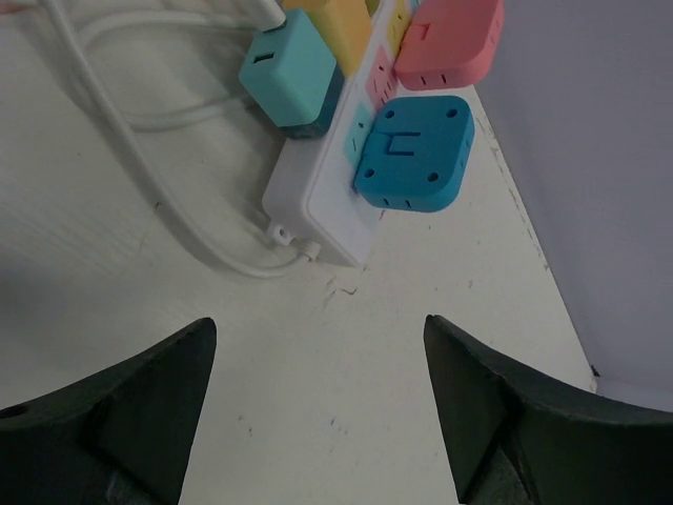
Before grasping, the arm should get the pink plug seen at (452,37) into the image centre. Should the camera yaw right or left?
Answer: right
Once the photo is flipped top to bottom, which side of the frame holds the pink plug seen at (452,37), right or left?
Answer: right
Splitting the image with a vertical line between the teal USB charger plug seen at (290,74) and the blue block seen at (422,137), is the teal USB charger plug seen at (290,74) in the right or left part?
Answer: left
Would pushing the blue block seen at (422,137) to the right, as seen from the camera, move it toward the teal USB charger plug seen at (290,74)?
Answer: no
